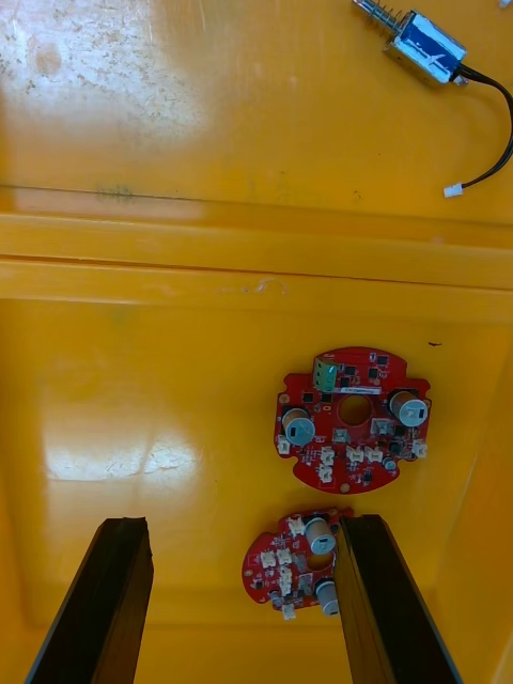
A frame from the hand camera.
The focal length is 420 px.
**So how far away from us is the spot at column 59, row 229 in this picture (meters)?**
0.147 meters

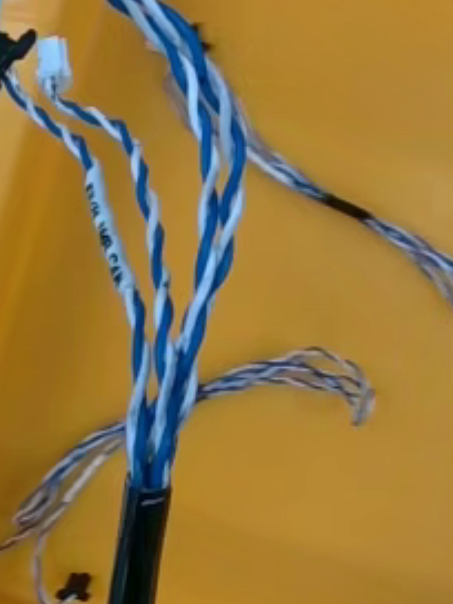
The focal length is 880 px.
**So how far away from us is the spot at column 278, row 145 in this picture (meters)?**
0.313 meters

